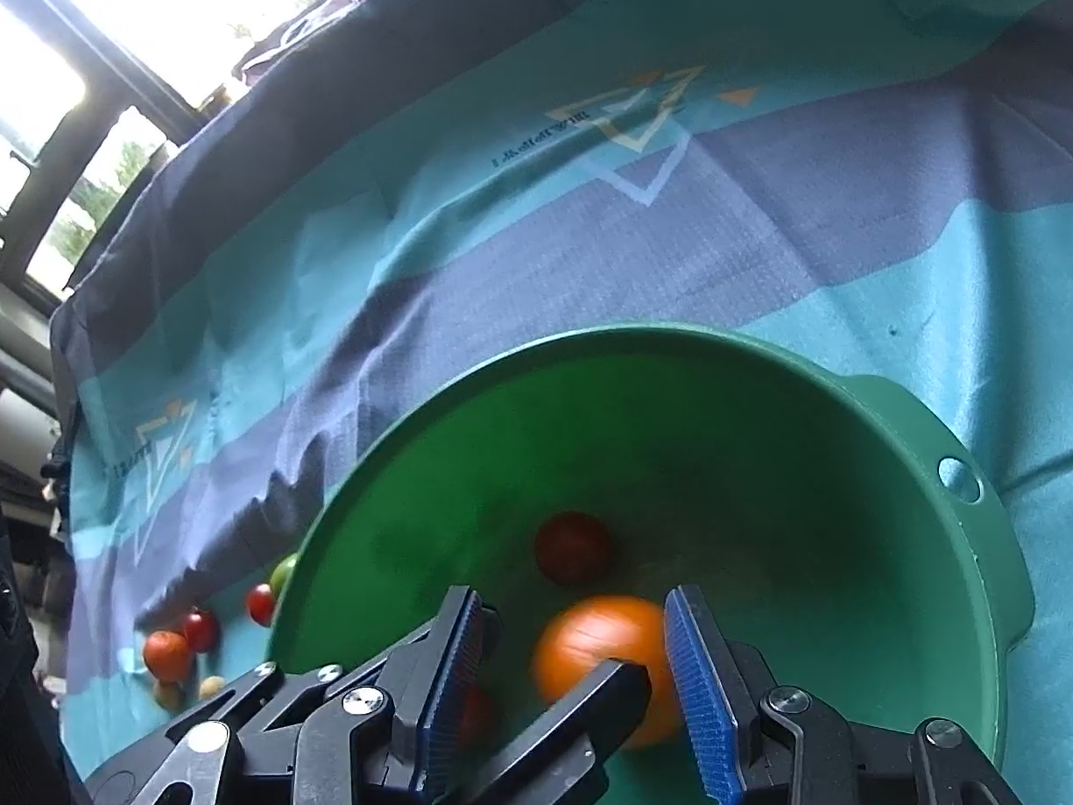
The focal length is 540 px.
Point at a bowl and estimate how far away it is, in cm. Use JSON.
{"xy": [909, 561], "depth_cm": 10.5}
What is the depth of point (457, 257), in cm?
34.7
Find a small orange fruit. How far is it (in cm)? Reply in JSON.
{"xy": [166, 653], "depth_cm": 29.0}
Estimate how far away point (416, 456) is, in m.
0.18
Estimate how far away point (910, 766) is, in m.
0.06
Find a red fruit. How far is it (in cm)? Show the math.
Pixel: (574, 547)
Edges: (536, 561), (613, 538)
Apparent span = sqrt((613 - 536)^2 + (561 - 538)^2) = 80 px
Physical span ≈ 2.9 cm
Distance = focal length * physical span / apparent span = 540 * 2.9 / 80 = 19.6 cm
